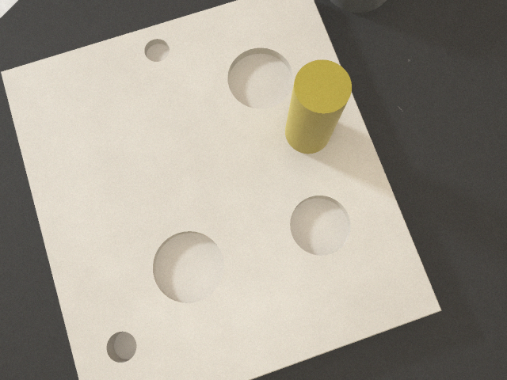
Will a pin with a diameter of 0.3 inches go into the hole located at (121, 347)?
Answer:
yes
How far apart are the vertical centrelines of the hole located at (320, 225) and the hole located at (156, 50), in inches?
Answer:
5.7 inches
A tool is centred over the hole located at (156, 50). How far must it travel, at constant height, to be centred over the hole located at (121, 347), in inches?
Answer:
6.8 inches
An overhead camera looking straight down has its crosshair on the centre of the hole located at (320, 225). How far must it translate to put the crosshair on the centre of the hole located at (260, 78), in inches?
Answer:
3.7 inches
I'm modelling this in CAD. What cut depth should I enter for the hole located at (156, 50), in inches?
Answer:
0.2 inches
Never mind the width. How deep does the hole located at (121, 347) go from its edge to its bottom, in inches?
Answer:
0.6 inches
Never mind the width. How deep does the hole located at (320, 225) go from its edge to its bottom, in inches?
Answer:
0.3 inches
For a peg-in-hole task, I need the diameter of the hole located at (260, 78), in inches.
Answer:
1.6 inches
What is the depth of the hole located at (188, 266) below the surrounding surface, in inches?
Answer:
0.3 inches
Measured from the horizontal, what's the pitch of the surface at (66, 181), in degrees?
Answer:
0°
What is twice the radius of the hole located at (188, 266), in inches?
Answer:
1.6 inches
